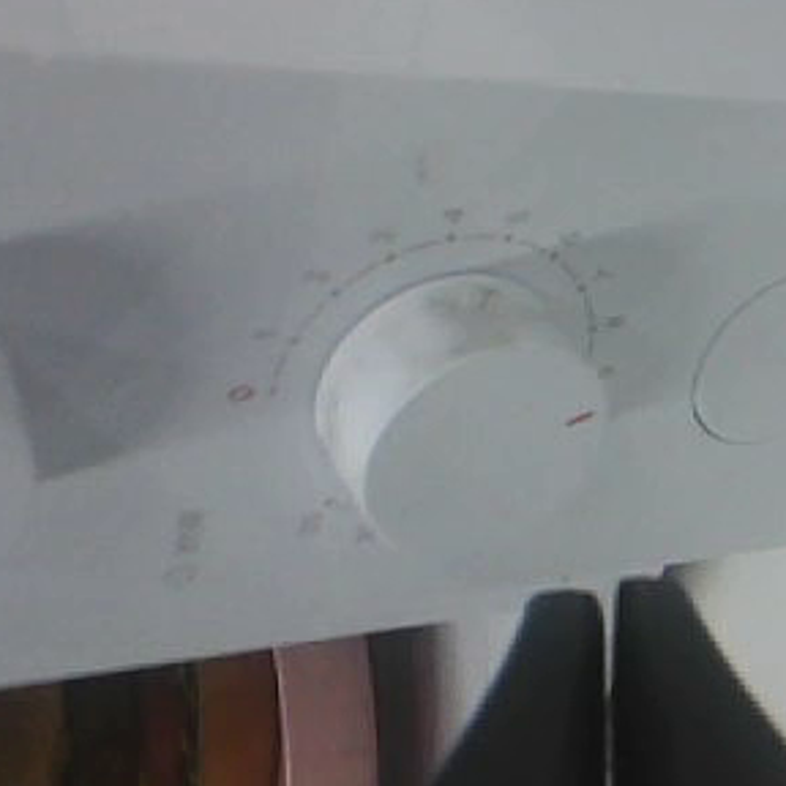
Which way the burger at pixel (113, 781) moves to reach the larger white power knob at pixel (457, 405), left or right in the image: right.
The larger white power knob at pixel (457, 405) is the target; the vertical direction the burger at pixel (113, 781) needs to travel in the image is up.
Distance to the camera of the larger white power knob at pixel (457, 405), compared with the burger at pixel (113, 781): closer.
